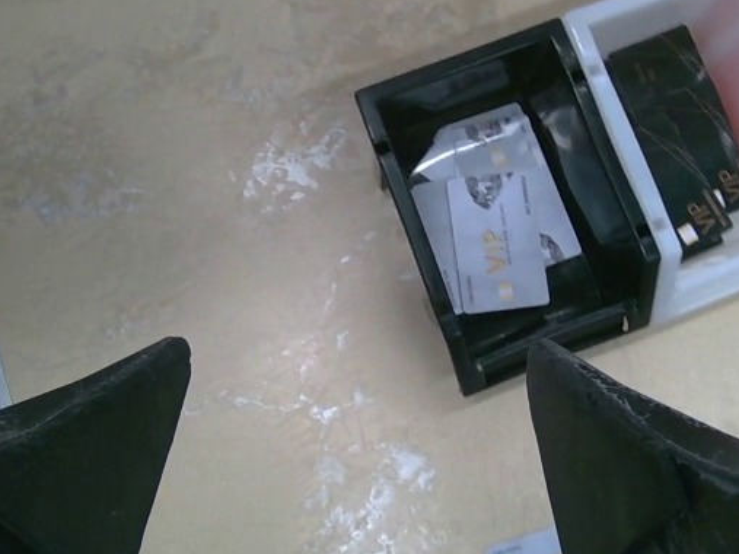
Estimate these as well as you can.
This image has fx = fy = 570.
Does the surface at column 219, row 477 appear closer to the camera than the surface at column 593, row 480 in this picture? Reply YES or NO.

NO.

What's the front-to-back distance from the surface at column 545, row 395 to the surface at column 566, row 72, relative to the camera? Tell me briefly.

16.3 centimeters.

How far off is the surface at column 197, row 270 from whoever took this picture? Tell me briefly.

Around 37.8 centimeters.

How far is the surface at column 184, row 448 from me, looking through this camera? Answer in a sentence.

Its depth is about 37.2 centimeters.

